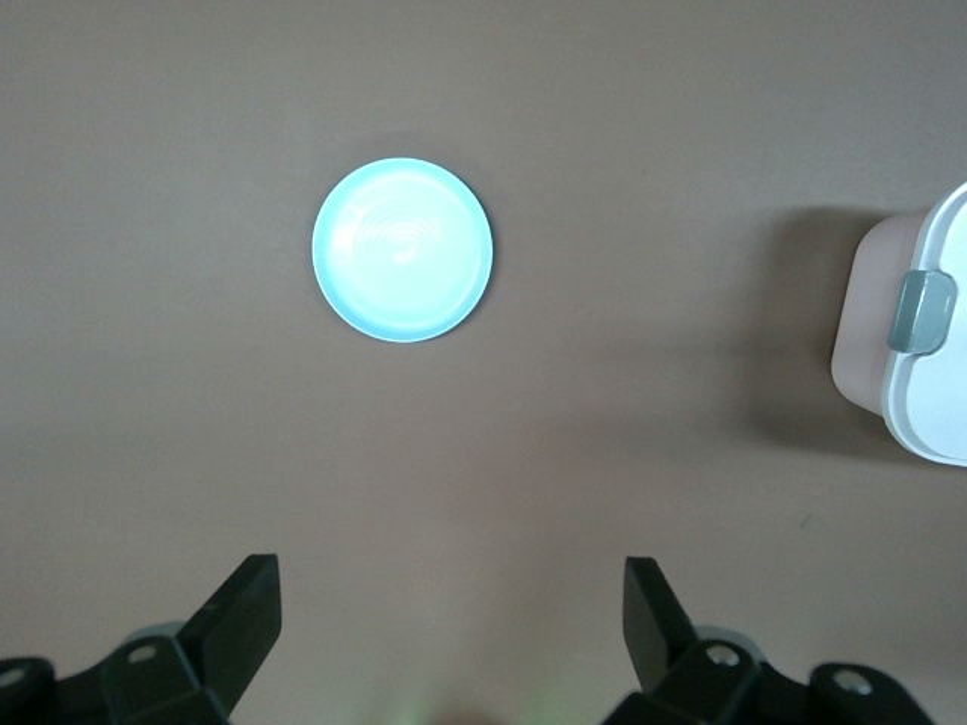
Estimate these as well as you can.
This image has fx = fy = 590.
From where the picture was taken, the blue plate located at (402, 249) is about 61 centimeters away.
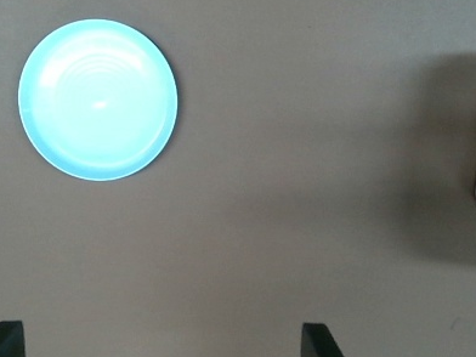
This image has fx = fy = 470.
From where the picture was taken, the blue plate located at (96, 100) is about 55 centimeters away.
